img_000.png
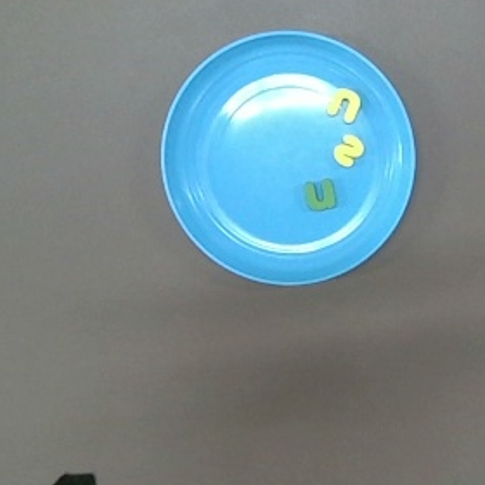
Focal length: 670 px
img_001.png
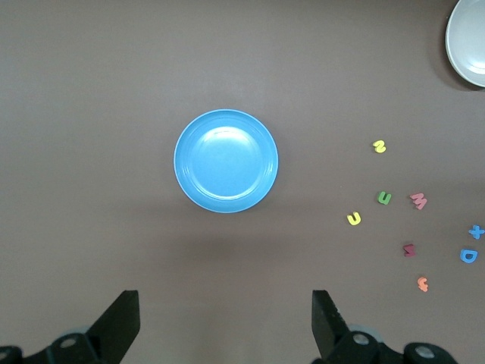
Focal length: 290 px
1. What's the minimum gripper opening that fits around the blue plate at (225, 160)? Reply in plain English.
It's about 20.0 cm across.
